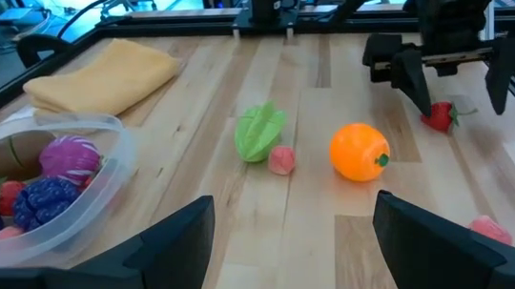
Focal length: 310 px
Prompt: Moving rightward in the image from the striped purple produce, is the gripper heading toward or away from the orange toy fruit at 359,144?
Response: Toward

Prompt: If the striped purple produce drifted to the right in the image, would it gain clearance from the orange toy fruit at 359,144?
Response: No

